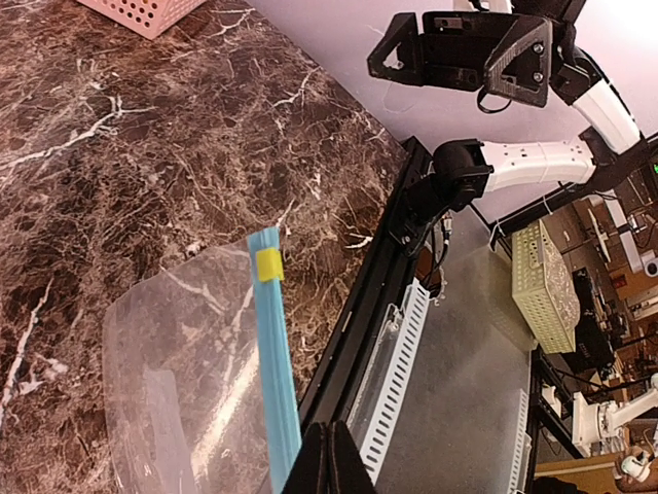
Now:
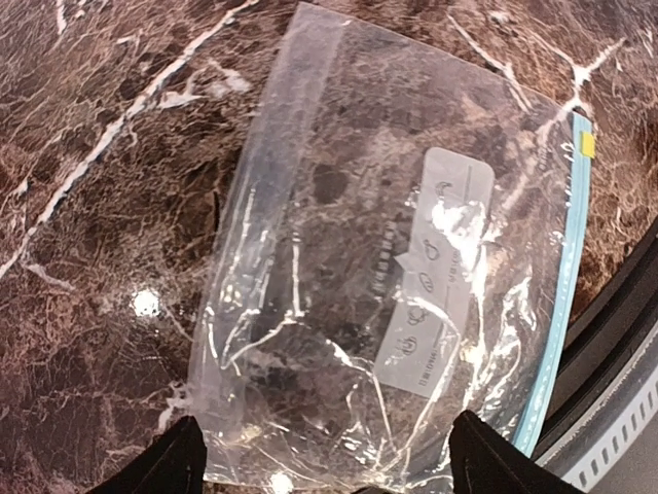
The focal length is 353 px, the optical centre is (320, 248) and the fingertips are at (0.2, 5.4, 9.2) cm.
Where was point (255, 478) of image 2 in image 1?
out of view
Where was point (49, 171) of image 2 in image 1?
out of view
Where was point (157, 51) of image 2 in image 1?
[0, 353]
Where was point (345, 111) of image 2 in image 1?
[122, 366]
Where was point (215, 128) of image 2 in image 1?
[60, 399]
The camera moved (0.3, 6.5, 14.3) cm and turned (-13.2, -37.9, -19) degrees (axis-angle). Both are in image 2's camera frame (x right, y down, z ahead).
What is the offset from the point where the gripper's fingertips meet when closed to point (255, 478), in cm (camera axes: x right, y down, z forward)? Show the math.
Same point in image 1: out of view, so can't triangulate
Depth ≈ 13.8 cm
Right of the camera ≈ -3.0 cm
Down from the camera ≈ 10.6 cm
From the fingertips = (right, down, depth) - fingertips = (-3.0, 10.6, 13.8) - (0.2, 5.4, 9.2) = (-3.2, 5.2, 4.6) cm
Is that point where the fingertips would close? no
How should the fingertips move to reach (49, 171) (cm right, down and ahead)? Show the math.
Same point in image 1: out of view, so can't triangulate
Depth ≈ 13.8 cm
Right of the camera ≈ -13.6 cm
Down from the camera ≈ -3.8 cm
From the fingertips = (right, down, depth) - fingertips = (-13.6, -3.8, 13.8) - (0.2, 5.4, 9.2) = (-13.8, -9.2, 4.6) cm
Is that point where the fingertips would close? no
